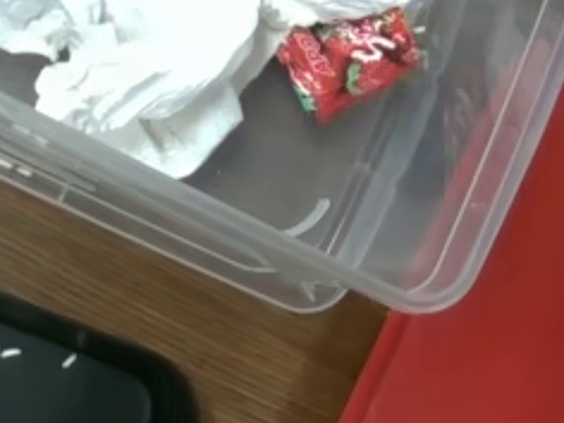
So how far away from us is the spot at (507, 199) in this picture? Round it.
~23 cm.
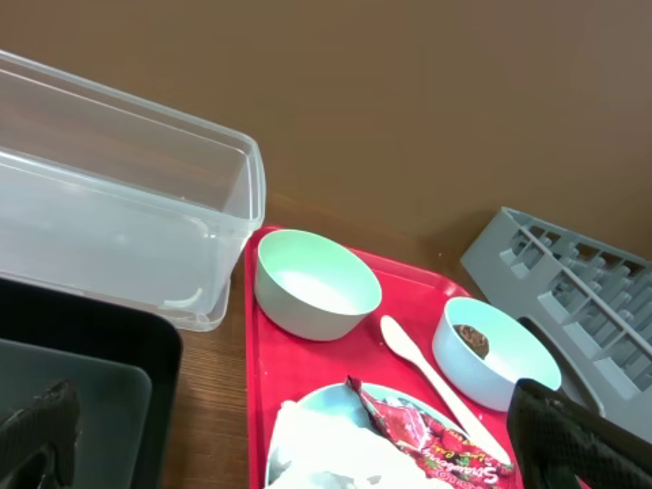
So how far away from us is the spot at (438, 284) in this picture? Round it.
~56 cm.
